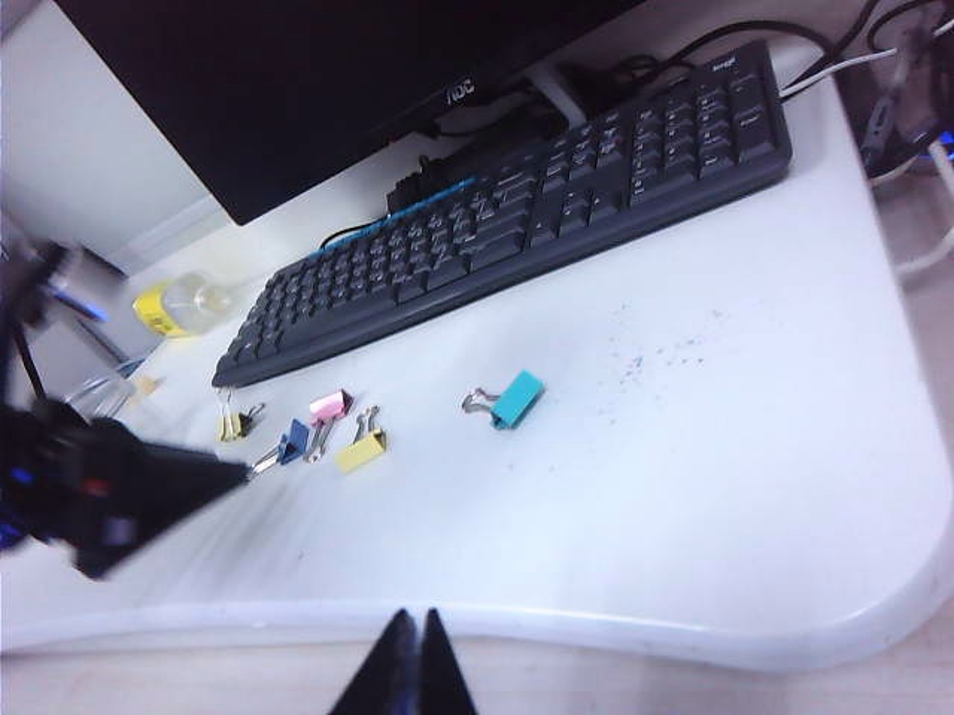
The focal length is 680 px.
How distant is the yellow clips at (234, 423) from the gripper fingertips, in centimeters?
40.2 centimetres
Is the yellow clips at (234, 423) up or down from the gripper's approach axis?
down
